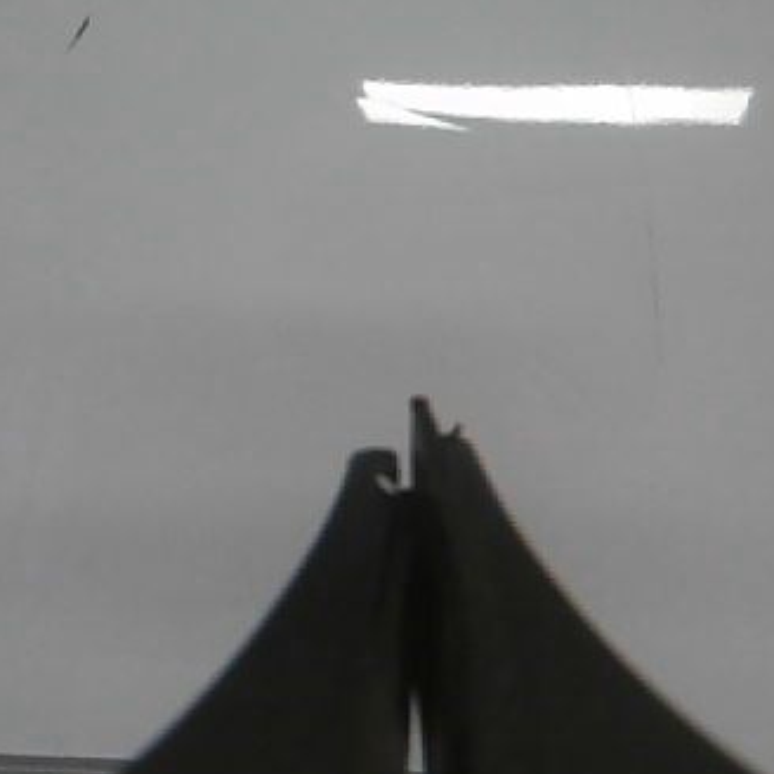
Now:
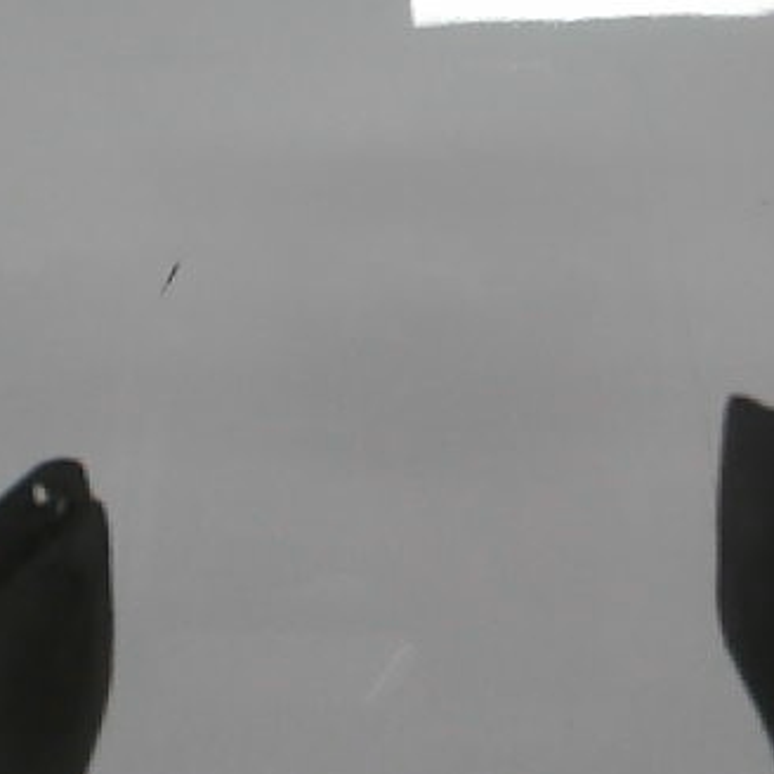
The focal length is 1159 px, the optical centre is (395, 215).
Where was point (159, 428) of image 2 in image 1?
[56, 199]
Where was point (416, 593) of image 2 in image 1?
[327, 387]
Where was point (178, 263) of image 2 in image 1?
[89, 20]
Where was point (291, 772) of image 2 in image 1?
[175, 590]
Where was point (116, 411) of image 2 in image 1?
[10, 180]
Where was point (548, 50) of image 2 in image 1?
out of view
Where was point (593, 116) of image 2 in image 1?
out of view
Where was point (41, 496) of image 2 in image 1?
on the gripper
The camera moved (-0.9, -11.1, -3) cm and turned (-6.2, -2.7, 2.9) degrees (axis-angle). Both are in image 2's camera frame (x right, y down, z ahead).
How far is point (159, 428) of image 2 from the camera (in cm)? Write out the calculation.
Match in image 1: (56, 199)
Lens distortion: small
With the camera's turn undone = (56, 199) rotated by (6.2, 2.7, -2.9) degrees = (109, 90)
Parallax in y = 90 - 428 = -338 px
Pixels from centre = 90 - 215 = -125 px
Depth = (focal length * move down - pixels from centre * move ahead) / parallax = (1159 * (-11.1) - (-125) * (-3)) / (-338) = (-12864.9 - 375) / (-338) = -13239.9 / (-338) = 39.2 cm
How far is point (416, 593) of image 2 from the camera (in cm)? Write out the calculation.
Match in image 1: (327, 387)
Lens distortion: small
With the camera's turn undone = (327, 387) rotated by (6.2, 2.7, -2.9) degrees = (388, 262)
Parallax in y = 262 - 593 = -331 px
Pixels from centre = 262 - 215 = 47 px
Depth = (focal length * move down - pixels from centre * move ahead) / parallax = (1159 * (-11.1) - 47 * (-3)) / (-331) = (-12864.9 - (-141)) / (-331) = -12723.9 / (-331) = 38.4 cm
